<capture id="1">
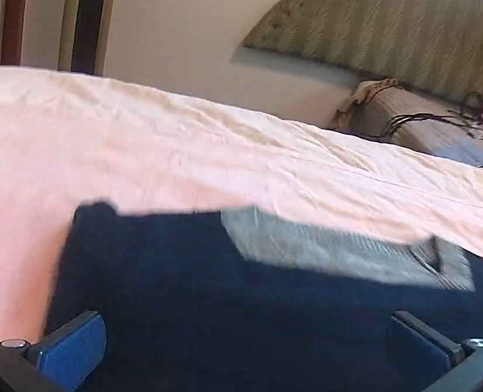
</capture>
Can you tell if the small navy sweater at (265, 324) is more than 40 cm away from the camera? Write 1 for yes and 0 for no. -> 0
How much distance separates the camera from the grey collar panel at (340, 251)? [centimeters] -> 31.9 cm
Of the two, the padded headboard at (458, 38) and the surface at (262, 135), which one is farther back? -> the padded headboard at (458, 38)
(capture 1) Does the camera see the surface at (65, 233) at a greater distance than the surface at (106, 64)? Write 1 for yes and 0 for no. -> 0
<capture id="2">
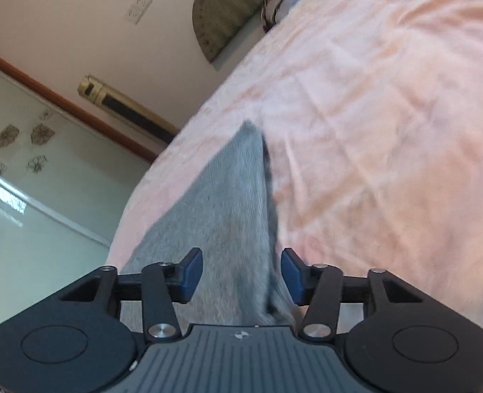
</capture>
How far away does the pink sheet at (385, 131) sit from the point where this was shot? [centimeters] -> 15.5 cm
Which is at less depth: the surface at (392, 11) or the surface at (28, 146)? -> the surface at (392, 11)
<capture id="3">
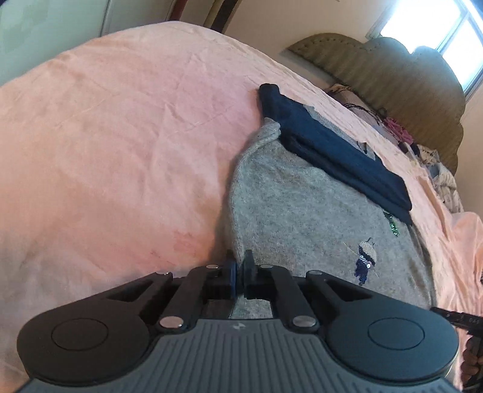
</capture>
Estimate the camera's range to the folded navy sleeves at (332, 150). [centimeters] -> 30.0 cm
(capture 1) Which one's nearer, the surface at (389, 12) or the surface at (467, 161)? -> the surface at (467, 161)
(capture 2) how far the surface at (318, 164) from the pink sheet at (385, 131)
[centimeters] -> 6.1 cm
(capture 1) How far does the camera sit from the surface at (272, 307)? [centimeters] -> 22.9 cm
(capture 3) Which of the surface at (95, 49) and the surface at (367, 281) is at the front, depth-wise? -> the surface at (367, 281)
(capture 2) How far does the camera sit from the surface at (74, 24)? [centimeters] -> 103.9 cm
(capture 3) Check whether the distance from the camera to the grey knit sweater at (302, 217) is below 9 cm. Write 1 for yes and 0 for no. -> 0
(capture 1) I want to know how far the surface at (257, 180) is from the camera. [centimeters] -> 39.5 cm
